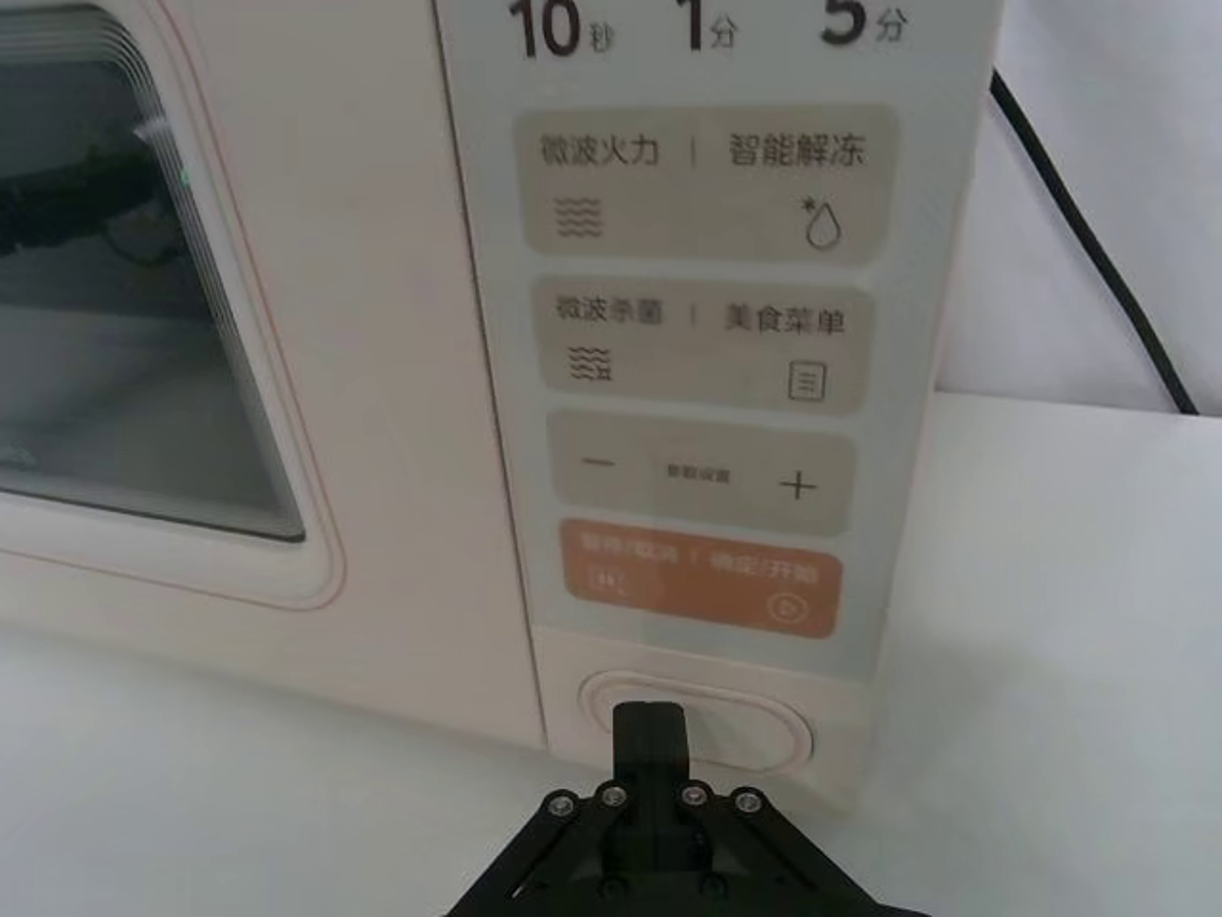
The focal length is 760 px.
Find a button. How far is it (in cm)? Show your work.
Position in the image: (652, 467)
Opposite edges: (552, 459), (851, 487)
Apparent size = sqrt((851 - 552)**2 + (487 - 459)**2) = 300 px
True size ~ 5.8 cm
Depth = focal length * true size / apparent size = 760 * 5.8 / 300 = 14.7 cm
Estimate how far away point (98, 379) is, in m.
0.193
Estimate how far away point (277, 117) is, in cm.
13.1
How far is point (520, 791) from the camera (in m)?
0.216
